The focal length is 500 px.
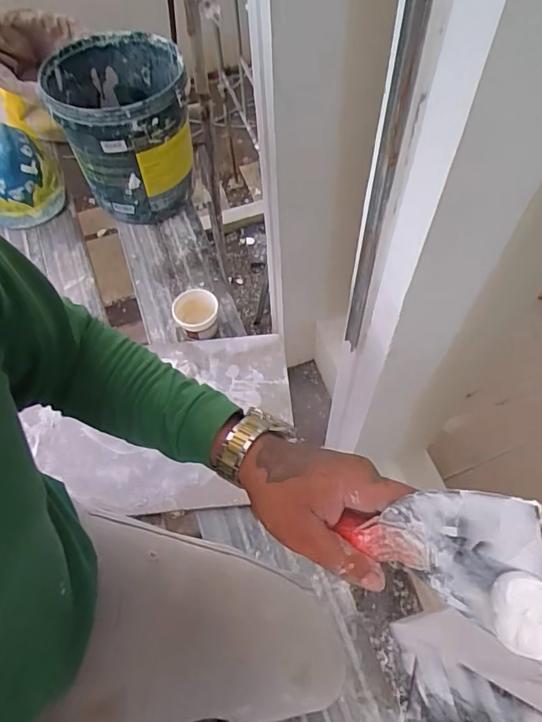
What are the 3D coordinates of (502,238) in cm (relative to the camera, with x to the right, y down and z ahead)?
(45.0, -23.8, 97.1)

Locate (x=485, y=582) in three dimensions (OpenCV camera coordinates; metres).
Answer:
(0.125, 0.129, 0.292)

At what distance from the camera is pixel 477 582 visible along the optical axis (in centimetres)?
29.8

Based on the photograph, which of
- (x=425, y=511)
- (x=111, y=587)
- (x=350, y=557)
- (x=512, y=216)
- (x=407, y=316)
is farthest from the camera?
(x=407, y=316)

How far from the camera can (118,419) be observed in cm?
44.7

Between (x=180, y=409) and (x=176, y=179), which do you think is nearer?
(x=180, y=409)

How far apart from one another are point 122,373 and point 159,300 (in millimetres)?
729

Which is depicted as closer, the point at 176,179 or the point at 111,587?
the point at 111,587

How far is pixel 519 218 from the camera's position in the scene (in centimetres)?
92.5

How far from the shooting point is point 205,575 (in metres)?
0.600

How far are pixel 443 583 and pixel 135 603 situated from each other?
1.219 feet

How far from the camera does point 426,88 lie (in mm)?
669

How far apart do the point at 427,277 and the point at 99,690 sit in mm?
935

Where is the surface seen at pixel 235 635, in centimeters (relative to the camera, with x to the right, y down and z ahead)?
(-4.1, 31.9, 58.2)

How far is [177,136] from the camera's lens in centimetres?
109.5

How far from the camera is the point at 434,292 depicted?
1.118m

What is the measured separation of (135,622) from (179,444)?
0.263 metres

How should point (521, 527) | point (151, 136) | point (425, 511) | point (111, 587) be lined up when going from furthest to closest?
point (151, 136)
point (111, 587)
point (425, 511)
point (521, 527)

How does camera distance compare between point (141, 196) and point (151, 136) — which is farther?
point (141, 196)

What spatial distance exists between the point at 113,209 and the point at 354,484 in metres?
1.120

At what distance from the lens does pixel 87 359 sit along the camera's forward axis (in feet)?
1.385

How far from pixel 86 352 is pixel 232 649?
1.273 ft

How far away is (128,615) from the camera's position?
547 mm
